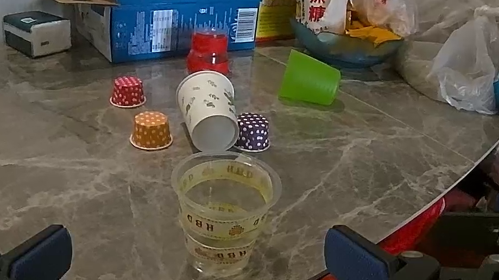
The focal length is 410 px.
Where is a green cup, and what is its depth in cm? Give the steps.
Location: (310, 81)
Edge pixels: (304, 101), (317, 60)
Apparent size = sqrt((317 - 304)^2 + (101 - 60)^2) = 43 px
Real size ≈ 6.4 cm
Depth = focal length * real size / apparent size = 410 * 6.4 / 43 = 61.0 cm
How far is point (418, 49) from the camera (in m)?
0.698
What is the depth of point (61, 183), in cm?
37.9
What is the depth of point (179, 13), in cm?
69.6
